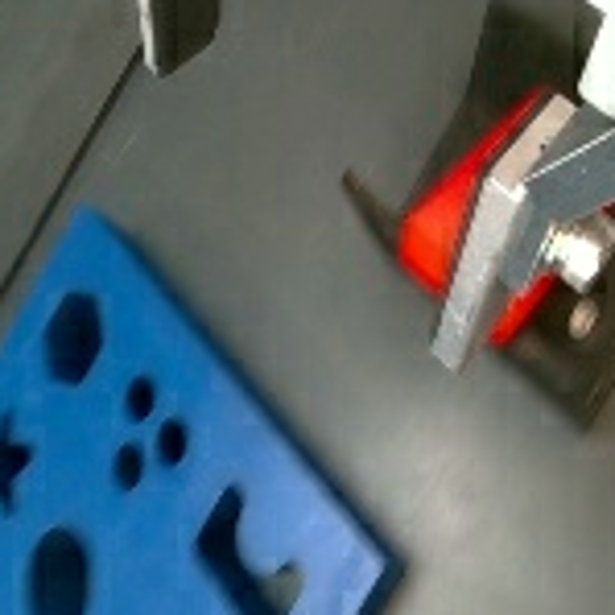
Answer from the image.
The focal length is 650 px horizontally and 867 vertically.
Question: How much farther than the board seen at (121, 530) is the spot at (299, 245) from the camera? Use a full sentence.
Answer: Compared with the board seen at (121, 530), the spot at (299, 245) is farther from the lens by 2.1 in.

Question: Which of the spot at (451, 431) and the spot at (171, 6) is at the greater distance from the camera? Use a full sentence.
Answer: Comparing the spot at (451, 431) with the spot at (171, 6), the object at greater depth is the spot at (451, 431).

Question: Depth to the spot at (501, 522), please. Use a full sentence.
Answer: From the lens, the spot at (501, 522) is about 12.0 in away.

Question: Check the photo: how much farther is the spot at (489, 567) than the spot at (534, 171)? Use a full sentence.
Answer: Along the optical axis, the spot at (489, 567) is offset behind the spot at (534, 171) by 7.9 in.

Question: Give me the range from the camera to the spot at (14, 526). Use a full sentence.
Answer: The estimated depth of the spot at (14, 526) from the camera is 13.4 in.

